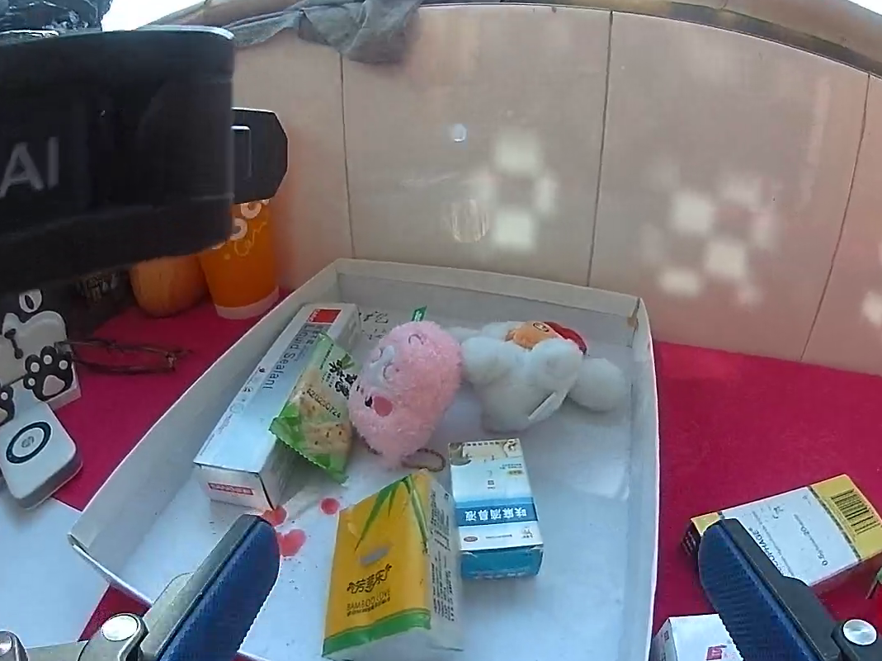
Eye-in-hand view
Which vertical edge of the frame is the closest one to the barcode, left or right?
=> right
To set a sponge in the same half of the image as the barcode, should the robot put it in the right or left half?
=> right
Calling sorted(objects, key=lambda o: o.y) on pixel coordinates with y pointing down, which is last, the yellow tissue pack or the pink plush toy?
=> the yellow tissue pack
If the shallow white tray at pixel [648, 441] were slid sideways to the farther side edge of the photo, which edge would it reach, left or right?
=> left
